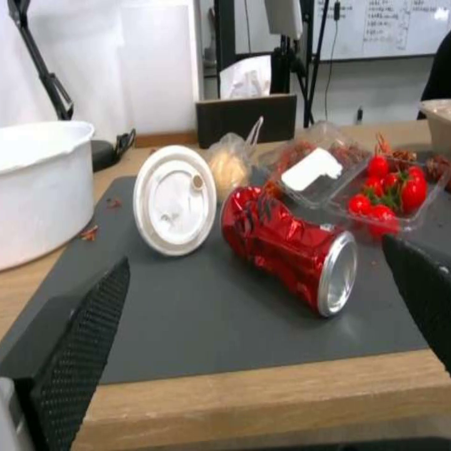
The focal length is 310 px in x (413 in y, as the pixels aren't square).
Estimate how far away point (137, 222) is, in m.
0.321
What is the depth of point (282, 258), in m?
0.262
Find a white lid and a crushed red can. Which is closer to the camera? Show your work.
White lid: pixel (175, 190), depth ≈ 32.2 cm
Crushed red can: pixel (313, 257), depth ≈ 23.7 cm
Depths: 23.7 < 32.2
Closer: crushed red can
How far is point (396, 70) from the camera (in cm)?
278.2
